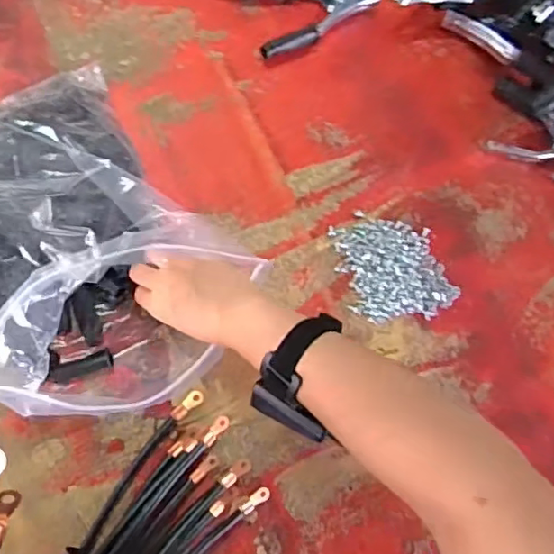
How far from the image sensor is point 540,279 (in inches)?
27.26

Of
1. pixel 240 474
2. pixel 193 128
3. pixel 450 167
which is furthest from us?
pixel 450 167

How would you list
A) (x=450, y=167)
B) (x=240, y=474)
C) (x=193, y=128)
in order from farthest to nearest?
(x=450, y=167) → (x=193, y=128) → (x=240, y=474)

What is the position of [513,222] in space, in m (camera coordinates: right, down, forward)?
(0.256, -0.056, 0.688)

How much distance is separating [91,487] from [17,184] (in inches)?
11.65

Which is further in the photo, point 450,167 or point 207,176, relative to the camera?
point 450,167

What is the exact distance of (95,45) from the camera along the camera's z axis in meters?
0.604

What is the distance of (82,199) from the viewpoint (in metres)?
0.457

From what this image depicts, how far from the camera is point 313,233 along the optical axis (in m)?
0.628

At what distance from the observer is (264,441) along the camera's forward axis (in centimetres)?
57.4

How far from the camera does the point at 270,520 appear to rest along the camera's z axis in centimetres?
56.1

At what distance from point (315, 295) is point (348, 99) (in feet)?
0.737

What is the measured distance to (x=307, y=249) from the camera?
623 mm

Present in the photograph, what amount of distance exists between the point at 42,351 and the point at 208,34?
1.279 ft

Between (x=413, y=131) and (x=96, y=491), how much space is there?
1.699ft

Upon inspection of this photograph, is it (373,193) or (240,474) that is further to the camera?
(373,193)

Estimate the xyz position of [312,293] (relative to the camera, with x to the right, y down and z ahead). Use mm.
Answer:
(33, 20, 616)

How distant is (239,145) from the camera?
0.621 metres

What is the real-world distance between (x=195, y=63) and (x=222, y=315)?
1.030 ft

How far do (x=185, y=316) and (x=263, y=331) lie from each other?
65 mm

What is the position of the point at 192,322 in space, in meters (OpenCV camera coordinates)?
(-0.072, 0.039, 0.455)

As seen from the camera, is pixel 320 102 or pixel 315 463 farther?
pixel 320 102

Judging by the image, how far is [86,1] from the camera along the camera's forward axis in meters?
0.608
